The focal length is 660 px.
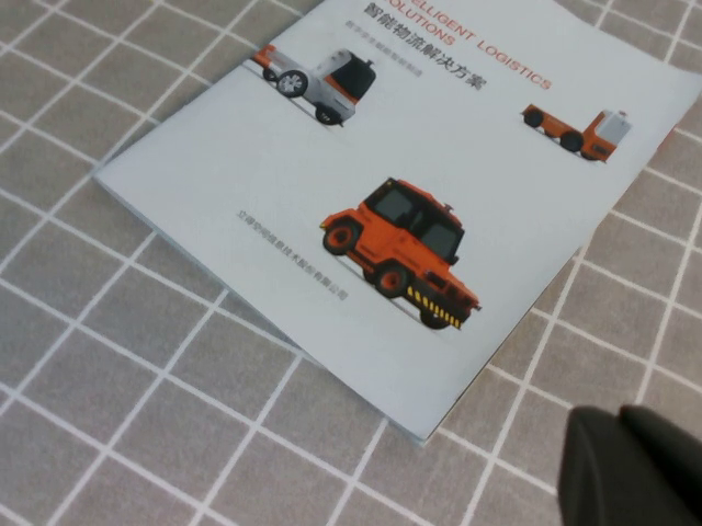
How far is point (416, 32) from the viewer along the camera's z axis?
40.1 cm

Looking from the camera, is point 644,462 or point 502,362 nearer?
point 644,462

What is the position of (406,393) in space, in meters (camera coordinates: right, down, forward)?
(0.025, 0.051, 0.292)

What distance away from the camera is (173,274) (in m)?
0.31

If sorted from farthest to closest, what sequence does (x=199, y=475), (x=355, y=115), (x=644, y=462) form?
1. (x=355, y=115)
2. (x=199, y=475)
3. (x=644, y=462)

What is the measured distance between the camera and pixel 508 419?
0.970ft

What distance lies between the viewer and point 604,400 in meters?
0.30

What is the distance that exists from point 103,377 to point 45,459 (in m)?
0.04

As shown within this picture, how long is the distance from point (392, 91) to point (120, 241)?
17.1 centimetres

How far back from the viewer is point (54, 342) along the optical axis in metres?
0.29

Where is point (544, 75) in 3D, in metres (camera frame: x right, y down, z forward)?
(0.116, -0.120, 0.398)

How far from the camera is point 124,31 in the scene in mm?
376

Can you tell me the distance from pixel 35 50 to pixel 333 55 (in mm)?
162

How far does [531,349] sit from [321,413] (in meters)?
0.10

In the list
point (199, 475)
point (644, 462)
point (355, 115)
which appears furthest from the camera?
point (355, 115)

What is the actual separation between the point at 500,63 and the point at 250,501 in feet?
0.93

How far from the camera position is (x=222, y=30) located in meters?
0.39

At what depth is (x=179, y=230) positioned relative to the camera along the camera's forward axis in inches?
12.61

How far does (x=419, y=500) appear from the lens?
27.5 cm

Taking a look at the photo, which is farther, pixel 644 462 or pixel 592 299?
pixel 592 299

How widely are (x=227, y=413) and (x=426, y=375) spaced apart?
0.290ft

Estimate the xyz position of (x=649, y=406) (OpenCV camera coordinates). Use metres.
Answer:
(0.137, 0.059, 0.305)

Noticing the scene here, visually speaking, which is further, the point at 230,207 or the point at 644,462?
the point at 230,207
